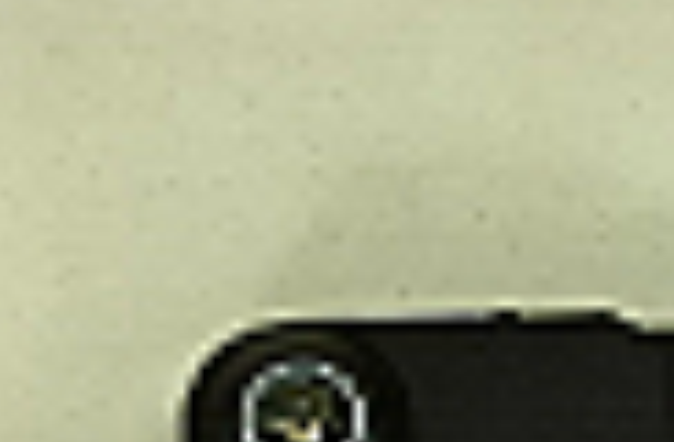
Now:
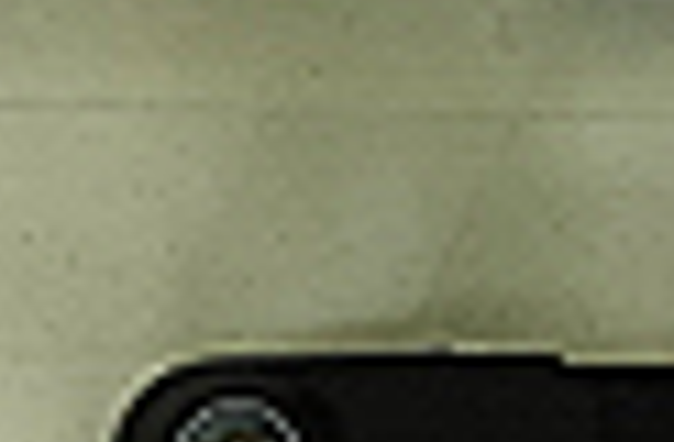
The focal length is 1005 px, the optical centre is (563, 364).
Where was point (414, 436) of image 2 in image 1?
[478, 395]
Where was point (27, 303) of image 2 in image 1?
[108, 275]
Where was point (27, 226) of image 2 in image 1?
[107, 199]
